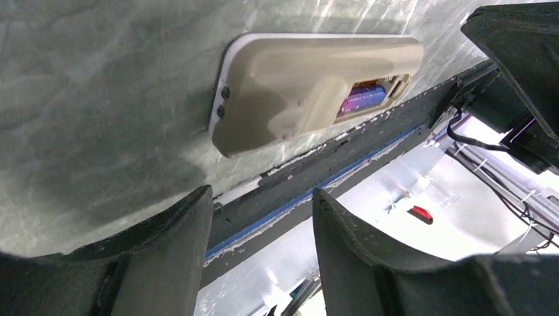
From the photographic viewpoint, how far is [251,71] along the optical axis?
0.098 metres

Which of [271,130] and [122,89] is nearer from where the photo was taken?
[122,89]

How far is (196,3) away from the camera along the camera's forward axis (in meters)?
0.087

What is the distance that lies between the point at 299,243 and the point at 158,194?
0.895 feet

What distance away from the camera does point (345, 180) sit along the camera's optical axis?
303mm

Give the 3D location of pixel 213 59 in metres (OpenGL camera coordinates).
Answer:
(-0.022, 0.034, -0.105)

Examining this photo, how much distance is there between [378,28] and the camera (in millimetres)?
161

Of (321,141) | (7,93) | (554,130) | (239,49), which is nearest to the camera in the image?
(7,93)

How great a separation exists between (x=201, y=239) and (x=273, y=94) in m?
0.065

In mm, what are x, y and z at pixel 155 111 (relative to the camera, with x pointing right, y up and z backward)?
(-42, 16, -104)

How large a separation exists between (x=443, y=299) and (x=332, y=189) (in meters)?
0.246

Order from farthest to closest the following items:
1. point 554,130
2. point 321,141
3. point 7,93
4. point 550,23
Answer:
1. point 321,141
2. point 554,130
3. point 550,23
4. point 7,93

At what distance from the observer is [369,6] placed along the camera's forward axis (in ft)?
0.467

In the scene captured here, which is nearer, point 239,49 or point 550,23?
point 239,49

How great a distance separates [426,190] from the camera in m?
0.884

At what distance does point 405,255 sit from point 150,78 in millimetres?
86

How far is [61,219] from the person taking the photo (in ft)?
0.358

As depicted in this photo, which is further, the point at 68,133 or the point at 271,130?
the point at 271,130

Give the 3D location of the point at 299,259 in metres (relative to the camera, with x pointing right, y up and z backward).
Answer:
(0.030, -0.152, -0.464)

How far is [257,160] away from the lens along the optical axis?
0.174m

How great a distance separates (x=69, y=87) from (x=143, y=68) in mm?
20

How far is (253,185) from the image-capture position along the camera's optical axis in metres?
0.190

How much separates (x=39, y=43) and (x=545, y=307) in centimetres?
9.8
